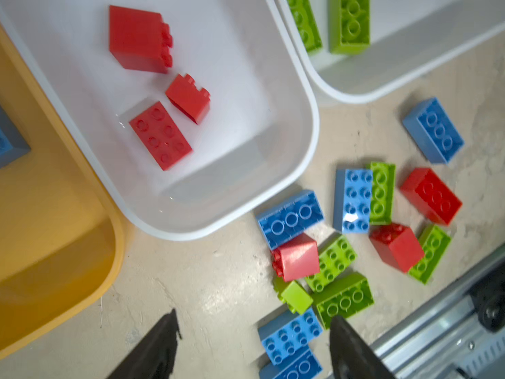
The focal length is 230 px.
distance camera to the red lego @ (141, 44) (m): 0.18
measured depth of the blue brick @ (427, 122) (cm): 25
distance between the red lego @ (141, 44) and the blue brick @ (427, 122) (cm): 29
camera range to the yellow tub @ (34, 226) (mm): 207
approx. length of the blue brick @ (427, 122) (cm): 7
